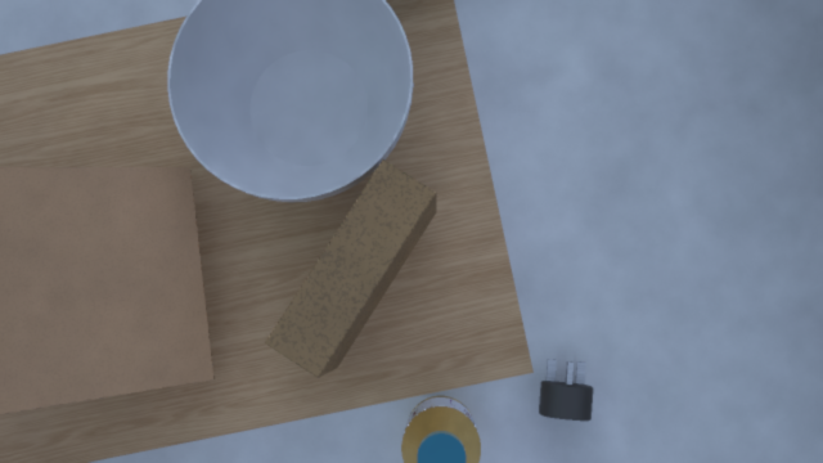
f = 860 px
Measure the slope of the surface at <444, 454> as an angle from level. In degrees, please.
0

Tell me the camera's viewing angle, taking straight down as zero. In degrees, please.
6

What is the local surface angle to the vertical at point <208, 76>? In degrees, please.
27

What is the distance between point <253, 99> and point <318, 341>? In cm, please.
22.4

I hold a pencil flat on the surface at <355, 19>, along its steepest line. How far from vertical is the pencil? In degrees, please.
28

